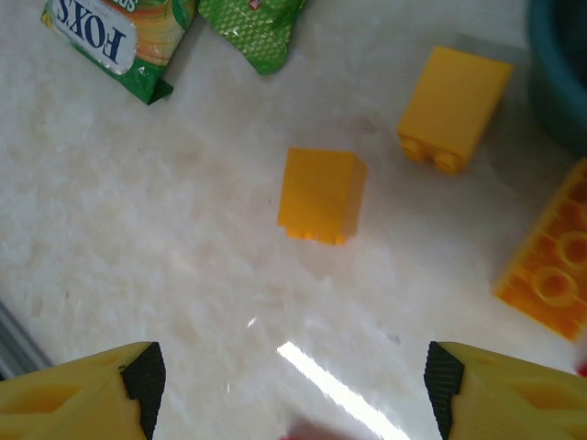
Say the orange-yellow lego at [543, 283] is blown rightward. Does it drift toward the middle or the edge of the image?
the edge
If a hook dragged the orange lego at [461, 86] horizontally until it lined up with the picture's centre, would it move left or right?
left
